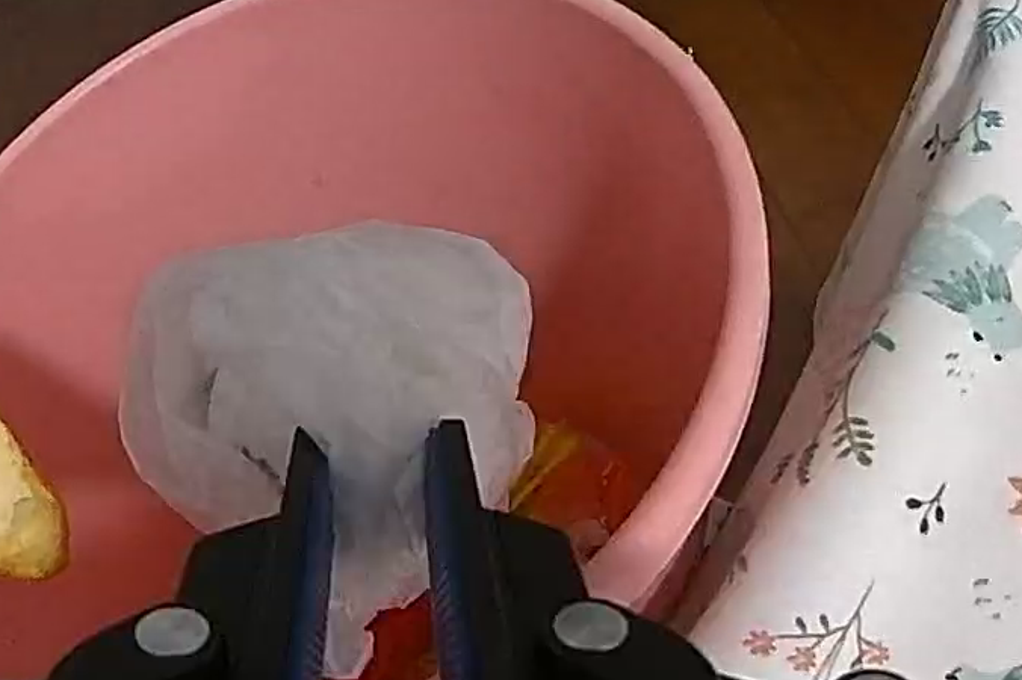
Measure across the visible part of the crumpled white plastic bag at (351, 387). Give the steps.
Actual size ≈ 6.2 cm
Endpoints: (197, 528), (498, 253)
Size in pixels = √((498 − 197)² + (528 − 253)²) = 408 px
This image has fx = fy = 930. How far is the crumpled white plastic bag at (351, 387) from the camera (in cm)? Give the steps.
Depth = focal length × actual size ÷ size in pixels = 930 × 6.2 ÷ 408 = 14.1 cm
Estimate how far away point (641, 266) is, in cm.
25.0
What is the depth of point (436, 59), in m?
0.273
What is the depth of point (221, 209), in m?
0.310
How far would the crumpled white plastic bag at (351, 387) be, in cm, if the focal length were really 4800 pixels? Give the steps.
Depth = focal length × actual size ÷ size in pixels = 4800 × 6.2 ÷ 408 = 72.9 cm
